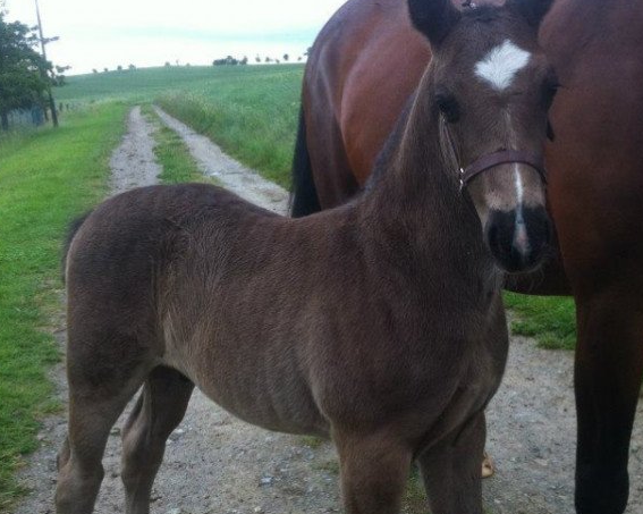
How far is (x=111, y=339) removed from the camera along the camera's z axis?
2709 millimetres

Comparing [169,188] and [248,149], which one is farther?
[248,149]

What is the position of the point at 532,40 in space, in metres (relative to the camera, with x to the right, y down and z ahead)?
(0.57, -0.59, 2.01)

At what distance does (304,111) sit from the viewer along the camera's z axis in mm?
5468

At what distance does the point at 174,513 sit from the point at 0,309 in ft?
12.1

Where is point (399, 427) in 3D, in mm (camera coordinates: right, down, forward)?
(226, 491, 2145)

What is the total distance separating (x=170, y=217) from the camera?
2.80m

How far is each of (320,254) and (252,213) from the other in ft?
1.53

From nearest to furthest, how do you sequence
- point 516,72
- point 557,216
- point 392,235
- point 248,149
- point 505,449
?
point 516,72, point 392,235, point 557,216, point 505,449, point 248,149

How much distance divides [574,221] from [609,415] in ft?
2.40

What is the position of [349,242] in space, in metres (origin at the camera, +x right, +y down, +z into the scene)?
(0.09, -0.05, 2.42)

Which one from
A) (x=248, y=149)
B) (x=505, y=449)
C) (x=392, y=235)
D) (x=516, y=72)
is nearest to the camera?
(x=516, y=72)

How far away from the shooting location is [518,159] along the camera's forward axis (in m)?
1.80

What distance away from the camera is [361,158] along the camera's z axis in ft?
14.5

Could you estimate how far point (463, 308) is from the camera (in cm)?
217

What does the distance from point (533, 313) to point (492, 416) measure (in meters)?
1.44

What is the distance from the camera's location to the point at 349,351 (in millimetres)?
2226

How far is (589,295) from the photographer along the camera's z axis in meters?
2.75

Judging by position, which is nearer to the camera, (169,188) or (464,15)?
(464,15)

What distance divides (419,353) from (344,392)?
10.0 inches

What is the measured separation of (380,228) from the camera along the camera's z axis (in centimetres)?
232

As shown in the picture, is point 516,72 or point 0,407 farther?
point 0,407

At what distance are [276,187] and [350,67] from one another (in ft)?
22.7
